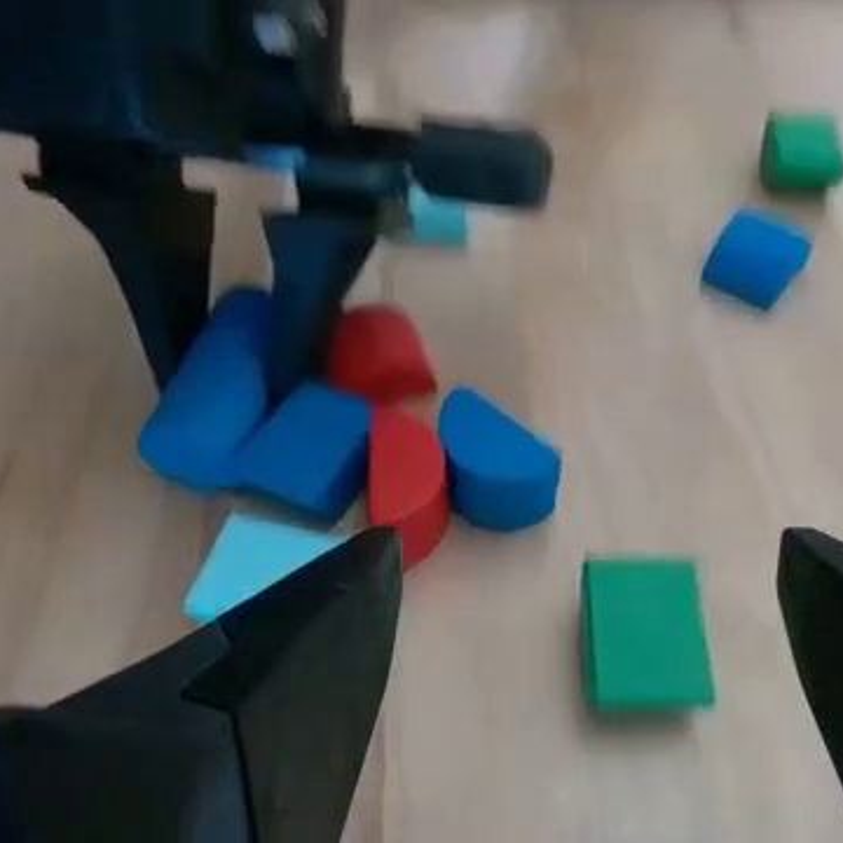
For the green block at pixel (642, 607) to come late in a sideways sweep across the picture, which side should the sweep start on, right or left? left
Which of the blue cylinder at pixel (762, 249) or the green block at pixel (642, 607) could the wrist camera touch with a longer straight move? the blue cylinder
